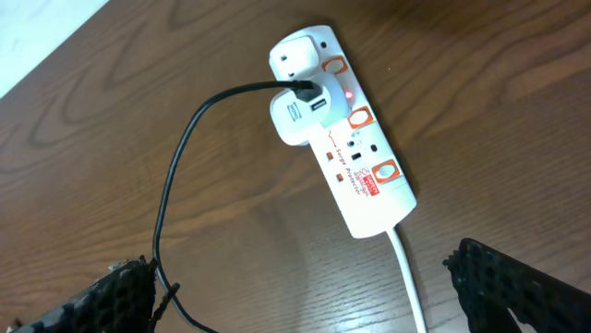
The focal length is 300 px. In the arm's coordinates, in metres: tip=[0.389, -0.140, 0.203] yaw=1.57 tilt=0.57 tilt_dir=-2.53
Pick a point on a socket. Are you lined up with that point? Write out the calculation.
Socket: at (355, 158)
Going straight down, the gripper lands at: (366, 210)
Offset right in the image: about -0.009 m
Offset up in the image: about 0.047 m
Image right, in the arm's axes = (cos(yaw), sin(yaw)) = (cos(1.57), sin(1.57)) = (0.001, 1.000)
Image up, in the arm's axes = (-sin(yaw), cos(yaw)) = (-1.000, 0.001)
Move = offset right * image right + offset up * image up = -0.009 * (0.001, 1.000) + 0.047 * (-1.000, 0.001) = (-0.047, -0.009) m
Goal = tip + move = (0.389, -0.140) + (-0.047, -0.009) = (0.342, -0.149) m
Distance to move = sqrt((-0.047)^2 + (-0.009)^2) = 0.048 m
Lined up (within 0.02 m)? 0.048 >= 0.02, so no
